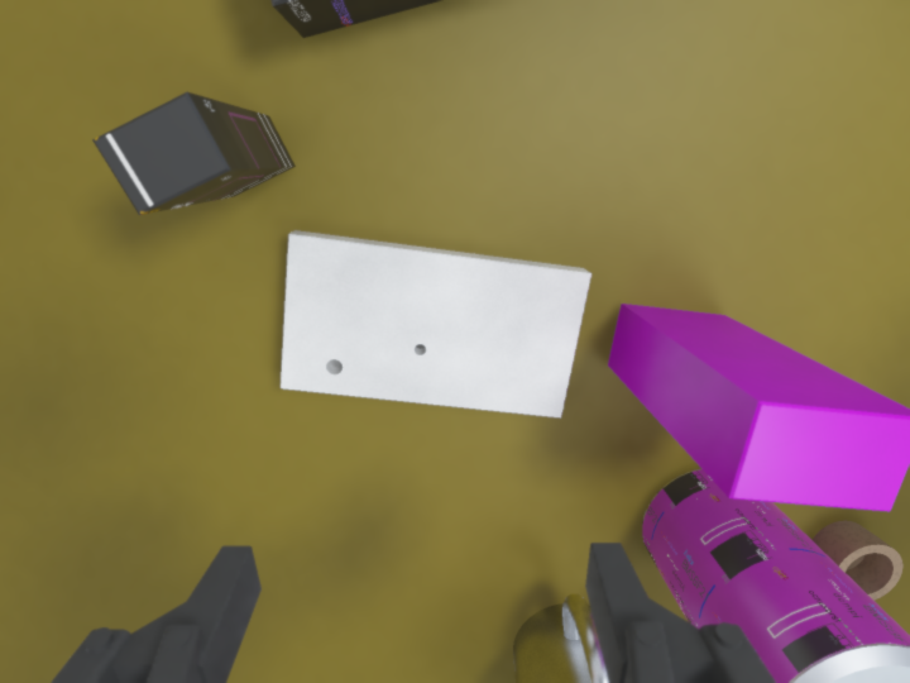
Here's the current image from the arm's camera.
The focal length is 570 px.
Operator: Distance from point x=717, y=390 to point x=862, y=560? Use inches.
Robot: Approx. 8.8 inches
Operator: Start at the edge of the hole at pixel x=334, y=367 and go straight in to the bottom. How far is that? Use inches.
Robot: Approx. 0.4 inches
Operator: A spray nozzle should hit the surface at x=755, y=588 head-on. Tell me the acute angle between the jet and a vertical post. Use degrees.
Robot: Approx. 90°
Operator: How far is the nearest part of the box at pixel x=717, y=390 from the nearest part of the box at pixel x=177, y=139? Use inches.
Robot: Approx. 6.2 inches
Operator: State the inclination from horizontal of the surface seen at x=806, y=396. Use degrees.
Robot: Approx. 90°
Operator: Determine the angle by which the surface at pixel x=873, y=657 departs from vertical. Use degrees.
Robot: Approx. 45°
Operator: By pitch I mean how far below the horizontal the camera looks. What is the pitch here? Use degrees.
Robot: Approx. 72°
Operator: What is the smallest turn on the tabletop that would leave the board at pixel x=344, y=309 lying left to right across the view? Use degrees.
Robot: Approx. 8°
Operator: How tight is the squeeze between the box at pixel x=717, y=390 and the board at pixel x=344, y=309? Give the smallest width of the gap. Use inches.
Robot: Approx. 0.8 inches
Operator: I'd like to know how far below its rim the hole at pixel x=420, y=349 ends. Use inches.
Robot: Approx. 0.4 inches
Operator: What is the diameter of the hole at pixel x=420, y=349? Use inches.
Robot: Approx. 0.2 inches
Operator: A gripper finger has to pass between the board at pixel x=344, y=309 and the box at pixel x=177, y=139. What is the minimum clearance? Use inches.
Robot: Approx. 0.9 inches
